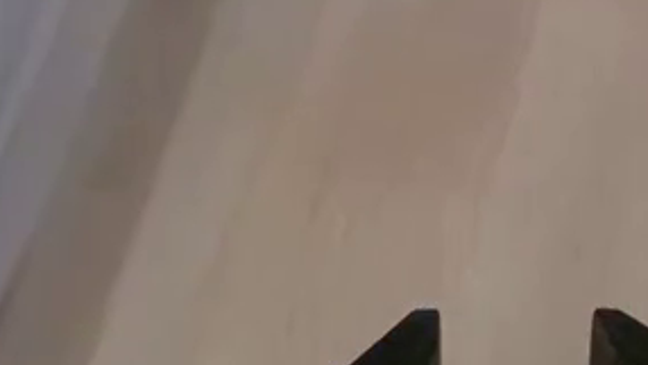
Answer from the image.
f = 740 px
Relative to the camera, the spot at pixel (372, 191) sits at a depth of 28.6 cm.
From the look of it, the spot at pixel (340, 264) is 28.3 cm from the camera.
Relative to the camera, the spot at pixel (551, 168) sits at a depth of 26.2 cm.
Comparing how far the spot at pixel (483, 175) and the spot at pixel (184, 182) are from the camera, the nearer is the spot at pixel (483, 175).
The depth at the spot at pixel (252, 62) is 32.3 cm.
